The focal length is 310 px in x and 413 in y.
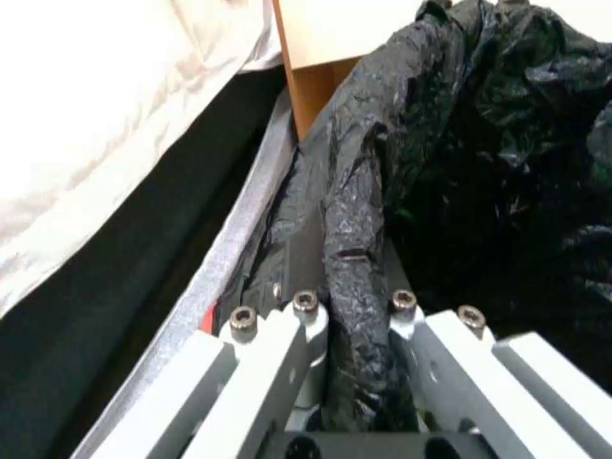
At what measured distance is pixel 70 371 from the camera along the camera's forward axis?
0.334 meters

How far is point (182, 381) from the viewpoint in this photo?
2.80 inches

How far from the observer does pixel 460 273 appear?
0.719ft

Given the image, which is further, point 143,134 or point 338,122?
point 143,134

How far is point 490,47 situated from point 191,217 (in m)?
0.440

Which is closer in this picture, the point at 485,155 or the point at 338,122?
the point at 338,122

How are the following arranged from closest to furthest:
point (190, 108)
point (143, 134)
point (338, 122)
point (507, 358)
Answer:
1. point (507, 358)
2. point (338, 122)
3. point (143, 134)
4. point (190, 108)

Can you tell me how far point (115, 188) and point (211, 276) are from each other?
16.6cm

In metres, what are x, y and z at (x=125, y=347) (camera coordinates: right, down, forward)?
(-0.229, 0.113, 0.392)

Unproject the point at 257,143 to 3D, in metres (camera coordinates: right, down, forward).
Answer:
(-0.107, -0.141, 0.686)

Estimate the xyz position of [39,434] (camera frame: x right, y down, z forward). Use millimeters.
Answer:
(-270, 156, 312)

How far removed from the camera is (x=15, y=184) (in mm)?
235

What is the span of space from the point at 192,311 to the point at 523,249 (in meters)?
0.366

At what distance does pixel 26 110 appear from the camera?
24.4 centimetres

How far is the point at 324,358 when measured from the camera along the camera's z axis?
9.3 centimetres

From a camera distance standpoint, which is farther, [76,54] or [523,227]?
[76,54]

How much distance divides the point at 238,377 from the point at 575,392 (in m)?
0.072

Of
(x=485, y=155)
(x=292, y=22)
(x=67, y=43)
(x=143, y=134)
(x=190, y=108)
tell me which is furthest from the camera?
(x=292, y=22)

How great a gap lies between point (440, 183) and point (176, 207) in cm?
38.3

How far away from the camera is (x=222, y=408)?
64 millimetres

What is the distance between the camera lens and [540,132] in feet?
0.560

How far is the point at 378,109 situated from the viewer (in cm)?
12.0

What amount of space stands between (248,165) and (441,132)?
533 millimetres
